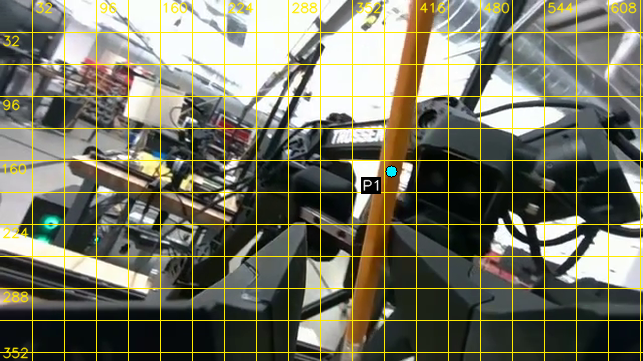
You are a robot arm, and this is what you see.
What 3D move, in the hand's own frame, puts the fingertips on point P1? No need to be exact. 1 cm to the right, 3 cm up and 1 cm back, gripper frame.
